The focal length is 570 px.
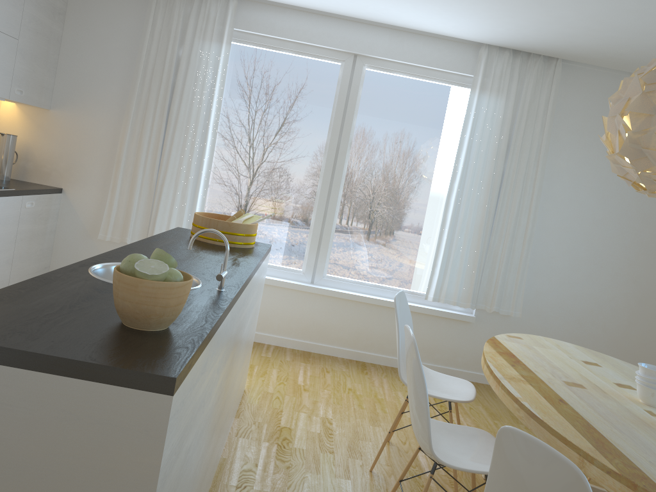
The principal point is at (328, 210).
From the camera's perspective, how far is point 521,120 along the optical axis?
4537mm

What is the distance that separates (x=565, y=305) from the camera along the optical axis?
469 cm

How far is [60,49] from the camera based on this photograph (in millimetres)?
4510

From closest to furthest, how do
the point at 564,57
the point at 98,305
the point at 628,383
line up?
the point at 98,305 → the point at 628,383 → the point at 564,57

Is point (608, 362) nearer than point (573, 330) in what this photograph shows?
Yes

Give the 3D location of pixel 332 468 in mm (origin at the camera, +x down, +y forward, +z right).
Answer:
(1298, 2849, 21)

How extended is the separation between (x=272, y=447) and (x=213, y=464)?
59cm

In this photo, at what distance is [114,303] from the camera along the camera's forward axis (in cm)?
146

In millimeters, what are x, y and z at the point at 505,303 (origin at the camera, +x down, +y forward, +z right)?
(754, 4592, 1440)

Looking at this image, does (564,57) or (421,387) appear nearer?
(421,387)

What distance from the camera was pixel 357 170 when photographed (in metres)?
4.69

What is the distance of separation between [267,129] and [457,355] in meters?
2.44

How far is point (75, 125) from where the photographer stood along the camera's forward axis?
179 inches

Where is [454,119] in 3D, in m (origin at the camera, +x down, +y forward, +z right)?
(-0.75, 4.68, 1.04)

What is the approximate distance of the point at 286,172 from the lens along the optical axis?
4684mm

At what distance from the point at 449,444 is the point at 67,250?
11.5 feet

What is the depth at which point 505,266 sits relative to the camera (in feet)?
14.9

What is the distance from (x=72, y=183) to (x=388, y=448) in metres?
3.18

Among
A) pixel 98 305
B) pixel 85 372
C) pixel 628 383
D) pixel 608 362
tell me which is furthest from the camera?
pixel 608 362

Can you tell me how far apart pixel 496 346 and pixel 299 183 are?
7.37 feet

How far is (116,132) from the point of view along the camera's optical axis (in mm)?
4553

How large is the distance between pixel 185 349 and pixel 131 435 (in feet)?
0.78

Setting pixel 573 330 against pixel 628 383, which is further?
pixel 573 330
